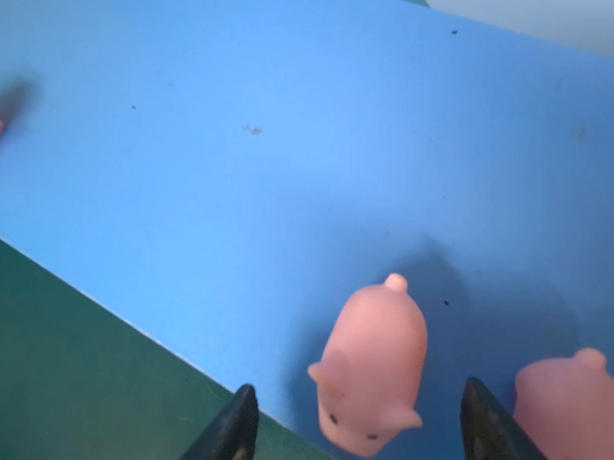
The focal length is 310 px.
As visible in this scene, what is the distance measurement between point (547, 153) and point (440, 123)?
0.048m

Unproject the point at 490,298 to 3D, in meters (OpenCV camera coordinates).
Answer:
(0.069, 0.024, 0.108)

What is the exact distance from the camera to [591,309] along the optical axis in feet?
0.325

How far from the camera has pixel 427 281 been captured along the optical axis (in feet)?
0.376

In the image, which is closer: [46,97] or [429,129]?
[429,129]

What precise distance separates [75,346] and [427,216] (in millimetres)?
310

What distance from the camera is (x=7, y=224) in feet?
0.536

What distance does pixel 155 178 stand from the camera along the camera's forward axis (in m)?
0.155

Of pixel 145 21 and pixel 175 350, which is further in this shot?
pixel 145 21

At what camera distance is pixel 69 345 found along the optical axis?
0.295 meters

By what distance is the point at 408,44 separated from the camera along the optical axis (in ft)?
0.508

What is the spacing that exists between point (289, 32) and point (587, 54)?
0.504 feet

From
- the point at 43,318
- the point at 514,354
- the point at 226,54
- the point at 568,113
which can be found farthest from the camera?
the point at 43,318

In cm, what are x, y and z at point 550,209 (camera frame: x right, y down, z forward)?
(9.9, -0.8, 11.3)

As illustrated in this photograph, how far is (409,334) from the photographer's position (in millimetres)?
92

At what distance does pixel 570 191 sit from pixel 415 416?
0.105 metres

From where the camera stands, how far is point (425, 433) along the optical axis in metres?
0.100

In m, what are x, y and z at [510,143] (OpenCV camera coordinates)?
(0.091, -0.036, 0.126)

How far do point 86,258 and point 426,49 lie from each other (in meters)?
0.183

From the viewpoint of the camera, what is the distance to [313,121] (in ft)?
0.490

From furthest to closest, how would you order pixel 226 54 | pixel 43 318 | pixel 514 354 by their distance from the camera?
pixel 43 318
pixel 226 54
pixel 514 354

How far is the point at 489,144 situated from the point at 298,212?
0.089m

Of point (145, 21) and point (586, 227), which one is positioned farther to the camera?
point (145, 21)
